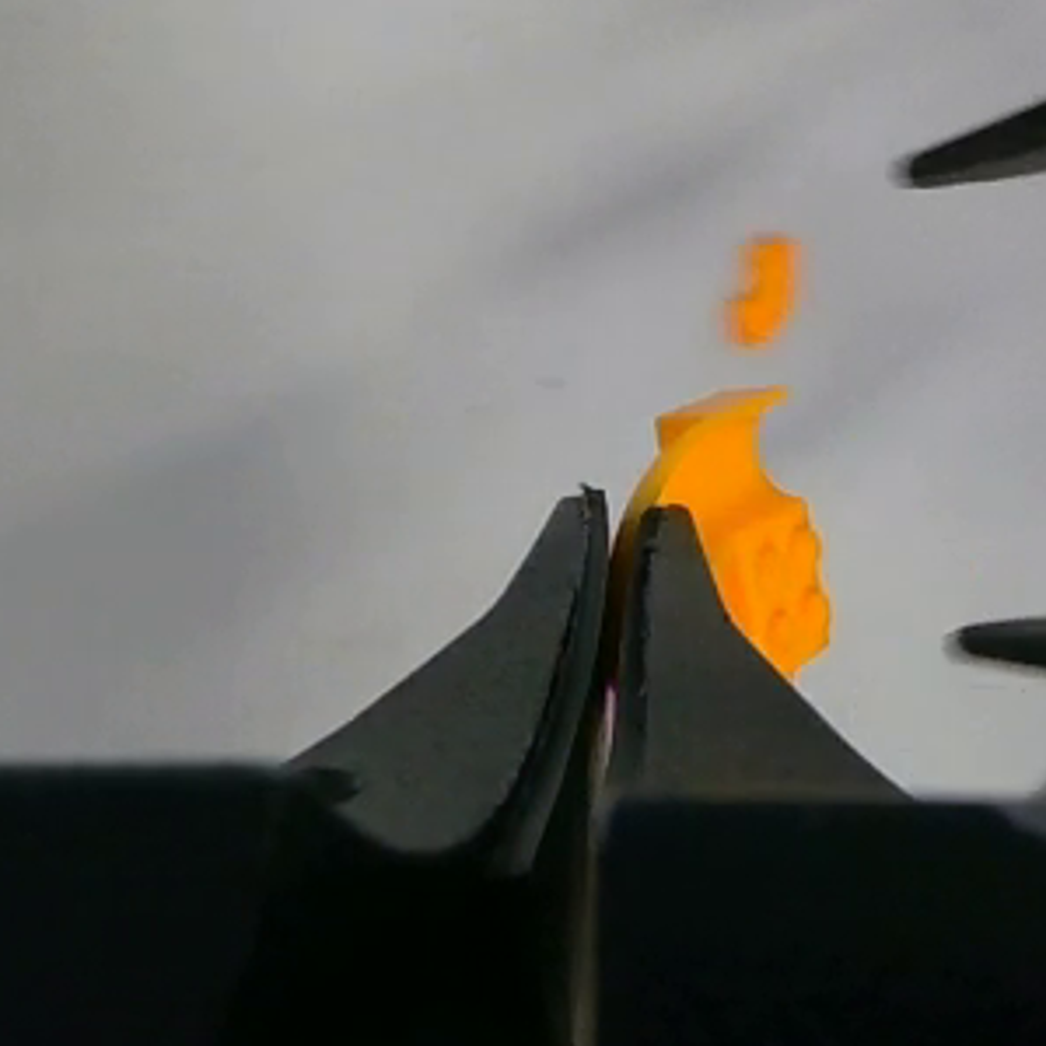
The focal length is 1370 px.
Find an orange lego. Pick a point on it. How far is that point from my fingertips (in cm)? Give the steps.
Where the fingertips would meet: at (629, 528), depth: about 14.9 cm
Orange lego: at (764, 302), depth: about 49.0 cm
Ahead = object depth - fingertip depth = 49.0 - 14.9 = 34.1 cm
Right of the fingertips: about 3.5 cm
Down from the fingertips: about -4.0 cm
Straight-line distance = sqrt(ahead^2 + right^2 + down^2) = sqrt(34.1^2 + 3.5^2 + (-4.0)^2) = 34.5 cm
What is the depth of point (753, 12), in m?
0.49
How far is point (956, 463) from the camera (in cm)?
56.8
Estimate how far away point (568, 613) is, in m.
0.11
